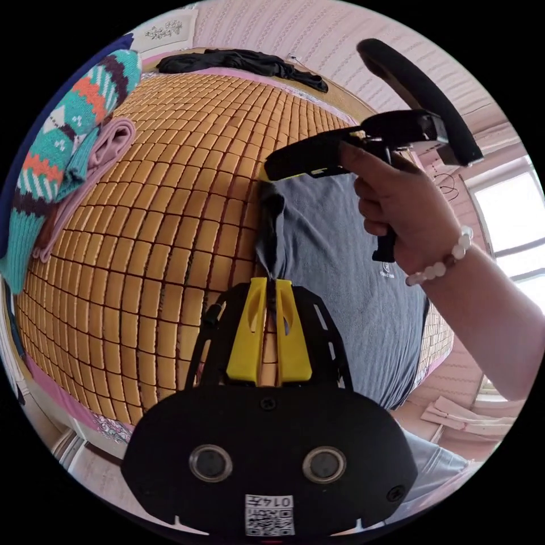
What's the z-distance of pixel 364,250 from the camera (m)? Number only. 0.309
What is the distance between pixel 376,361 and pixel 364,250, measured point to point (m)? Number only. 0.251
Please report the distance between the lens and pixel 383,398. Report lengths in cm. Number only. 29.6
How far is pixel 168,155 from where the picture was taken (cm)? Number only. 18.1
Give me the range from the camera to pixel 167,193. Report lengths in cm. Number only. 18.2
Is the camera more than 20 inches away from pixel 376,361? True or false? false
